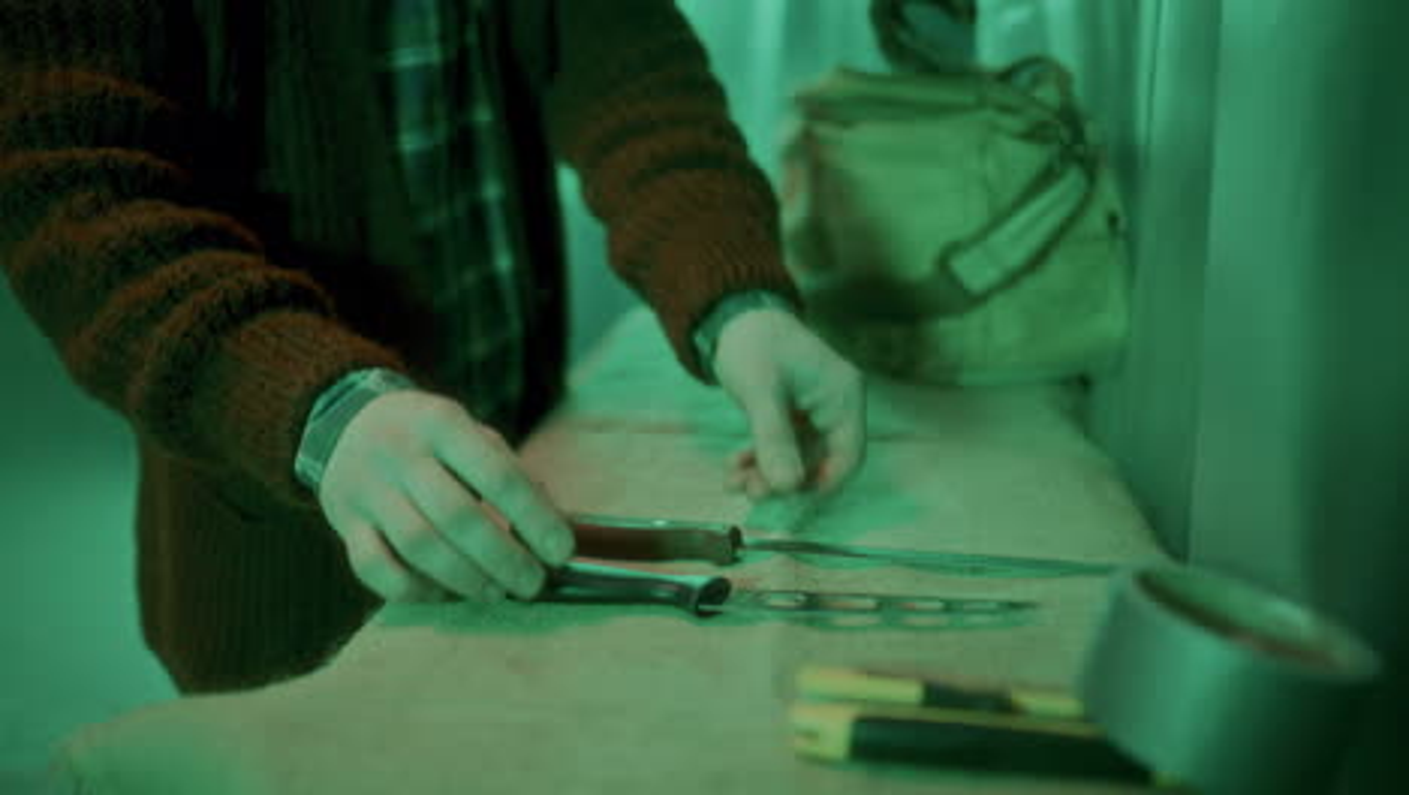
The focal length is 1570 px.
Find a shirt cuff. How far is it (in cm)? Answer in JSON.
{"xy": [338, 417], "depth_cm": 77.2}
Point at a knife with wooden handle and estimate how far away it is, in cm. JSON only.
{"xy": [745, 546], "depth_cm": 82.8}
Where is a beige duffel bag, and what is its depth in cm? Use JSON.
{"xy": [955, 224], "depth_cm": 120.3}
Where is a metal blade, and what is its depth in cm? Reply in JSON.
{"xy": [943, 558], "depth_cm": 81.4}
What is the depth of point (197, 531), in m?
1.030
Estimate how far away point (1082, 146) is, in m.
1.218
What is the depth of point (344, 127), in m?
0.985
